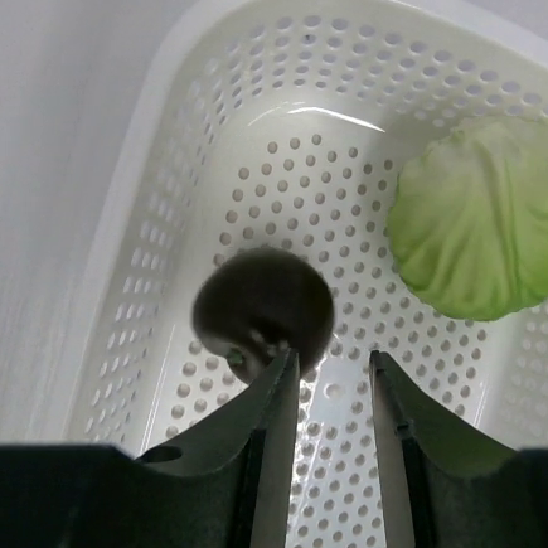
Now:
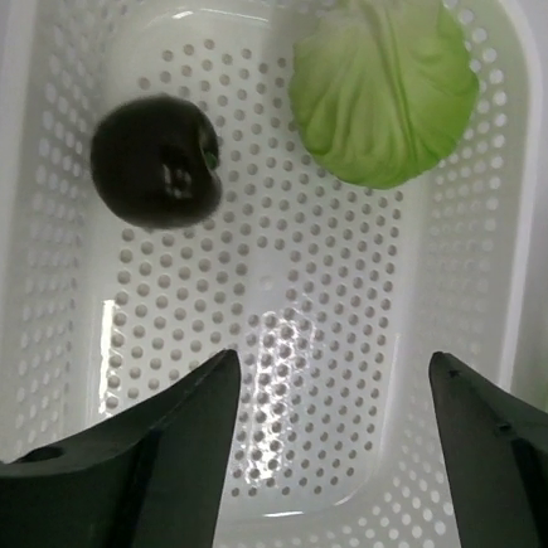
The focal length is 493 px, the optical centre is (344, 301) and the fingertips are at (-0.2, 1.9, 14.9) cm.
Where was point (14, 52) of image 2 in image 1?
[126, 170]
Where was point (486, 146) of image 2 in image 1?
out of view
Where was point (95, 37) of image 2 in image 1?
[205, 131]
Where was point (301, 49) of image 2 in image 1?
[407, 184]
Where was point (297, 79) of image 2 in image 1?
[398, 216]
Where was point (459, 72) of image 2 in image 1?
out of view
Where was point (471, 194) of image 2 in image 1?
out of view
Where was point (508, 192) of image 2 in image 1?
out of view
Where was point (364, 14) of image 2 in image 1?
[479, 159]
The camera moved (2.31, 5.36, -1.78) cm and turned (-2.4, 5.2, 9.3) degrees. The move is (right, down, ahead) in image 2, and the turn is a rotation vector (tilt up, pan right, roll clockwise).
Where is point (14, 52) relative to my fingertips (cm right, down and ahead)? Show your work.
Same point in image 1: (126, 170)
Lens distortion: small
Corrected for the turn = (126, 170) rotated by (2.4, -5.2, -9.3) degrees = (46, 184)
Parallax in y = 184 - 52 = 132 px
Pixels from centre = 184 - 301 = -117 px
Depth = (focal length * move down - pixels from centre * move ahead) / parallax = (493 * 5.36 - (-117) * (-1.78)) / 132 = (2642.48 - 208.26) / 132 = 2434.22 / 132 = 18.4 cm
Right of the camera: about -12.5 cm
Down from the camera: about -9.5 cm
From the fingertips = (right, down, depth) - fingertips = (-12.5, -9.5, 18.4) - (-0.2, 1.9, 14.9) = (-12.3, -11.4, 3.5) cm
If I closed now, would that point be between the fingertips? no
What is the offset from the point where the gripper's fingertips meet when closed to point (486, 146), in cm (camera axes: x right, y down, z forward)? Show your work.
Same point in image 1: out of view, so can't triangulate
Estimated depth: about 28.3 cm
Right of the camera = (x - centre x) * depth / focal length = (486 - 344) * 28.3 / 493 = 8.2 cm
Down from the camera = (y - centre y) * depth / focal length = (146 - 301) * 28.3 / 493 = -8.9 cm
From the fingertips = (right, down, depth) - fingertips = (8.2, -8.9, 28.3) - (-0.2, 1.9, 14.9) = (8.4, -10.8, 13.4) cm
If I closed now, would that point be between the fingertips? no
